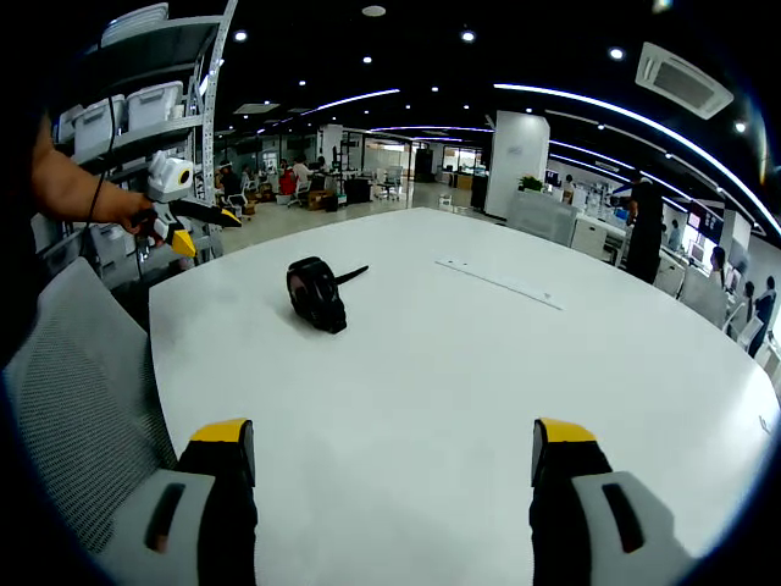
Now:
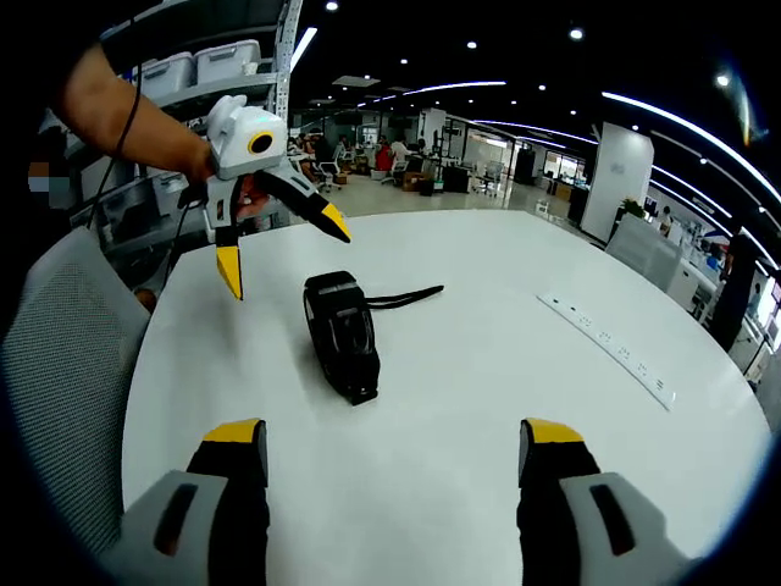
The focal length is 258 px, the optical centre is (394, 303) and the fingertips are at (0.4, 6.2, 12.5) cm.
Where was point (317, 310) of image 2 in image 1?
[305, 278]
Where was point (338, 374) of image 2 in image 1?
[322, 316]
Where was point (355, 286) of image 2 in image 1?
[323, 263]
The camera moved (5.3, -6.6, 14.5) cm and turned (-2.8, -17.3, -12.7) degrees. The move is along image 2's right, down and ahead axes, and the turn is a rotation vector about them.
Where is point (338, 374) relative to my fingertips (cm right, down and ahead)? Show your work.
Same point in image 1: (322, 316)
Lens distortion: small
With the camera's turn undone = (322, 316) rotated by (2.8, 17.3, 12.7) degrees = (401, 296)
Parallax in y = 296 - 374 = -78 px
Pixels from centre = 296 - 303 = -7 px
Depth = (focal length * move down - pixels from centre * move ahead) / parallax = (258 * (-6.6) - (-7) * 14.5) / (-78) = (-1702.8 - (-101.5)) / (-78) = -1601.3 / (-78) = 20.5 cm
Right of the camera ≈ -4.6 cm
Down from the camera ≈ 5.9 cm
Offset = (right, down, depth) - fingertips = (-4.6, 5.9, 20.5) - (0.4, 6.2, 12.5) = (-5.0, -0.3, 8.0) cm
Would closing now pinch that exact spot? no
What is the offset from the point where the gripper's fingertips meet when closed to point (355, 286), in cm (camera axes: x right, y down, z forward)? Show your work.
Same point in image 1: (323, 263)
Lens distortion: small
With the camera's turn undone = (323, 263) rotated by (2.8, 17.3, 12.7) degrees = (413, 246)
Parallax in x = 413 - 355 = 58 px
Pixels from centre = 413 - 394 = 19 px
Depth = (focal length * move right - pixels from centre * move ahead) / parallax = (258 * 5.3 - 19 * 14.5) / 58 = (1367.4 - 275.5) / 58 = 1091.9 / 58 = 18.8 cm
Right of the camera = (x - centre x) * depth / focal length = (355 - 394) * 18.8 / 258 = -2.8 cm
Down from the camera = (y - centre y) * depth / focal length = (286 - 303) * 18.8 / 258 = -1.2 cm
Offset = (right, down, depth) - fingertips = (-2.8, -1.2, 18.8) - (0.4, 6.2, 12.5) = (-3.2, -7.4, 6.3) cm
Would closing now pinch that exact spot? no
